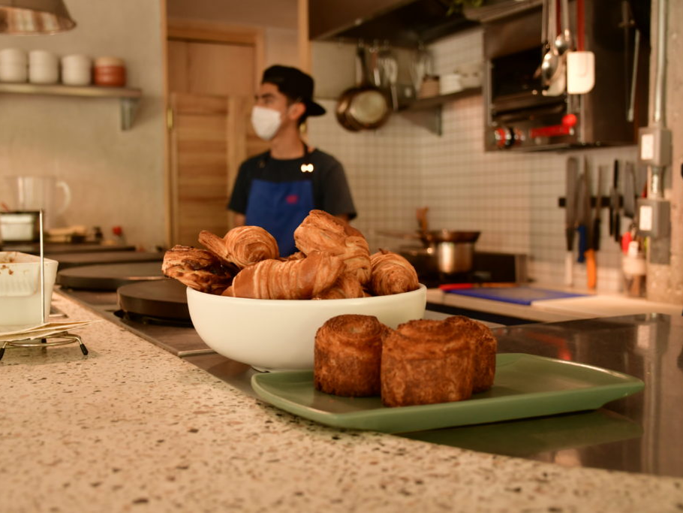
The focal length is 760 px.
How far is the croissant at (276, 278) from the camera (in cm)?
79.5
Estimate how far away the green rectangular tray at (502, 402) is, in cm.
67.8
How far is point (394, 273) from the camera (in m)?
0.868
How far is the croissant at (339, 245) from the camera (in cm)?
83.8
